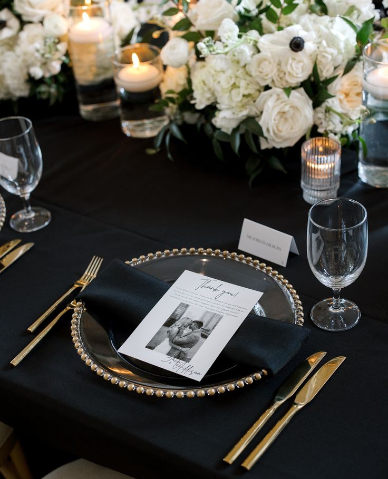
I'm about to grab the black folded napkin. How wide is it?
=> About 9 centimetres.
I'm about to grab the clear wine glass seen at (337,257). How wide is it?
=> About 8 centimetres.
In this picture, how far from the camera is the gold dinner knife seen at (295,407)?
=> About 120 centimetres.
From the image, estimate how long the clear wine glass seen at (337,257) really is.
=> About 18 centimetres.
